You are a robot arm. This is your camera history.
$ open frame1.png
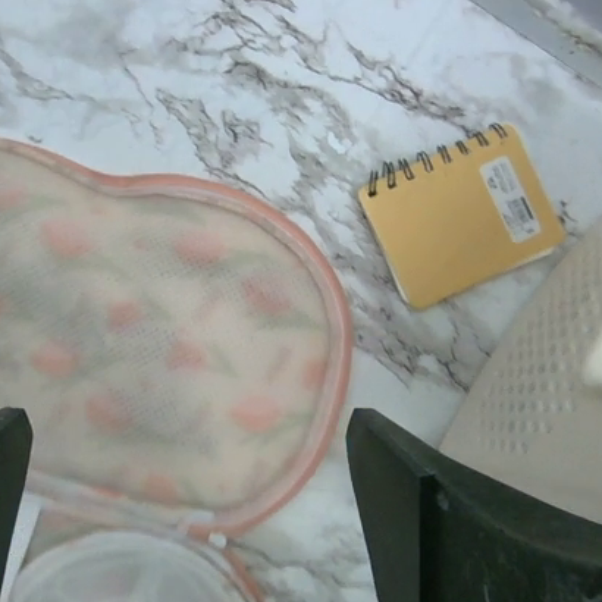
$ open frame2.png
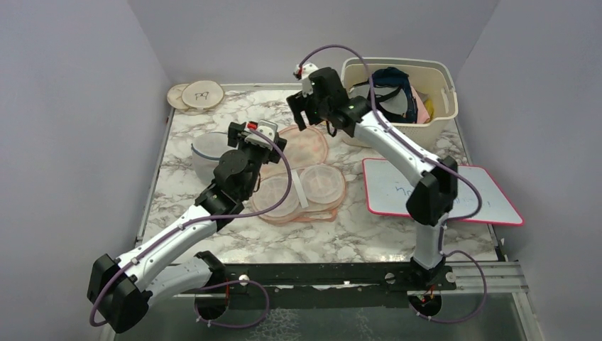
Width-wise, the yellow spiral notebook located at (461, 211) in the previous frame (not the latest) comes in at 0.106 m.
